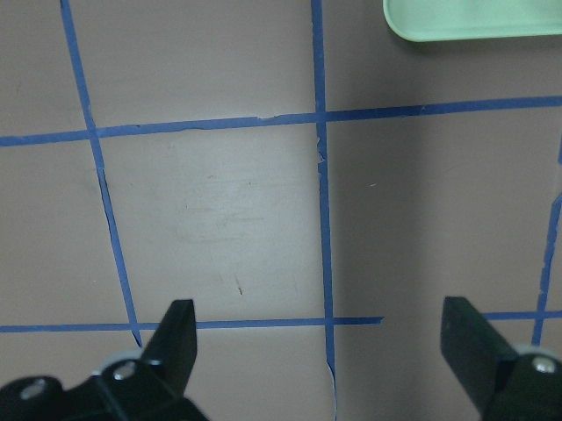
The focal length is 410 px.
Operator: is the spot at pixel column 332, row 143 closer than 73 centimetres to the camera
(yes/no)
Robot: Yes
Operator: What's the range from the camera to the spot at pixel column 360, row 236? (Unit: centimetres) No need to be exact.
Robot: 45 centimetres
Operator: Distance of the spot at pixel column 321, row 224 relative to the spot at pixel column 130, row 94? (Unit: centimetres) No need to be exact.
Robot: 24 centimetres
